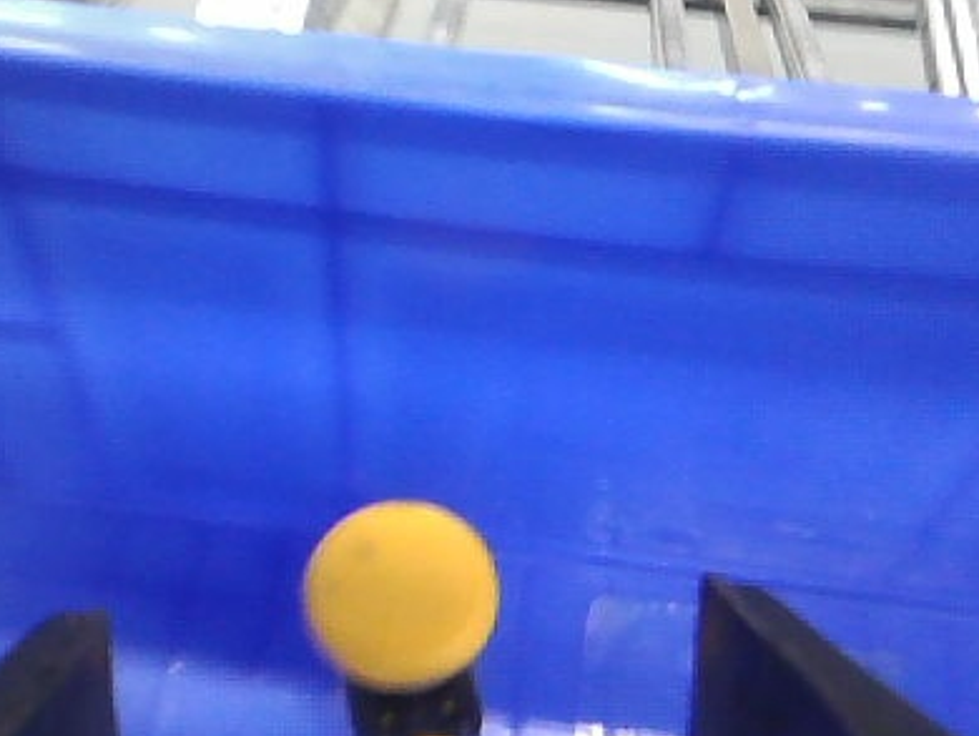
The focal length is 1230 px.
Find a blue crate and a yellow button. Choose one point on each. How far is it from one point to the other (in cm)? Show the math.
Blue crate: pixel (3, 310), depth ≈ 25.9 cm
Yellow button: pixel (400, 586), depth ≈ 23.3 cm
Difference in the image plane ≈ 9.9 cm
Depth difference = 25.9 − 23.3 = 2.6 cm
Total distance = √(difference in the image plane² + depth difference²) = √(9.9² + 2.6²) = 10.2 cm
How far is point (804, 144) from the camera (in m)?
0.193
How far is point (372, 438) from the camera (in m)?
0.276
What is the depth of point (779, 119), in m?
0.194
